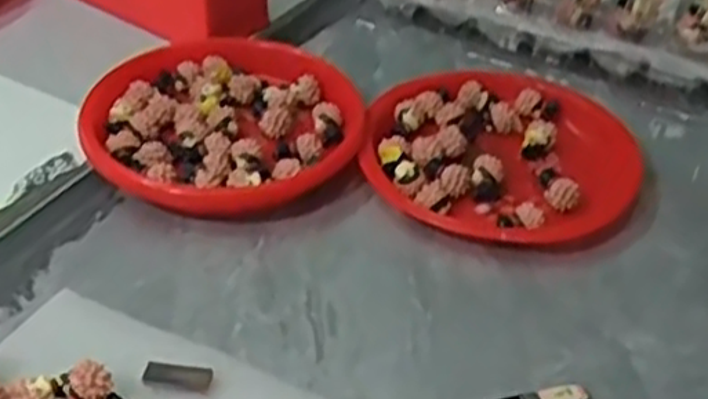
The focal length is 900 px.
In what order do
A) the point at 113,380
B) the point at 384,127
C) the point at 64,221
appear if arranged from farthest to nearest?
the point at 384,127 > the point at 64,221 > the point at 113,380

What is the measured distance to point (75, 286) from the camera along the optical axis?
0.513m

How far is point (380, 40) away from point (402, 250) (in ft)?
0.954

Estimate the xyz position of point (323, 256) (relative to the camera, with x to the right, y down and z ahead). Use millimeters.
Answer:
(-18, 34, 540)

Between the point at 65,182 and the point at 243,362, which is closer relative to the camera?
the point at 243,362

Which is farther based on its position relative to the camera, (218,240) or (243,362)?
(218,240)

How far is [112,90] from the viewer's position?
24.63 inches

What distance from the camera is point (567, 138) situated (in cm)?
65.7

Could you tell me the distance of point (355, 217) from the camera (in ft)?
1.876

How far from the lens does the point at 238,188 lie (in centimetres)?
55.4

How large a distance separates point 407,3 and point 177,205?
13.12 inches

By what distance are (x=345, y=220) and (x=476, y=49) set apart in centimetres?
27.1

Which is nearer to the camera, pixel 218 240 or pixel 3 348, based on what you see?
pixel 3 348

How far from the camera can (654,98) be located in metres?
0.702

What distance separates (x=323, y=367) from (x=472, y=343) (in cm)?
8.3

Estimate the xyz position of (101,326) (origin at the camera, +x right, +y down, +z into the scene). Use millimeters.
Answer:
(-136, 68, 484)

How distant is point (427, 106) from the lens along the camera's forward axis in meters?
0.656

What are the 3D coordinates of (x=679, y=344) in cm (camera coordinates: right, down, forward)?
(18.0, 8.0, 48.8)

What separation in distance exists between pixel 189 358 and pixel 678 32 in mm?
474

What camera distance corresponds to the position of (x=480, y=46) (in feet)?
2.522

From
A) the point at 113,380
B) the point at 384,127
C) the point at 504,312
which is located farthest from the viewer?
the point at 384,127

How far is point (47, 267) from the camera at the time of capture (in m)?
0.526

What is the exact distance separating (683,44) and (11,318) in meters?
0.528
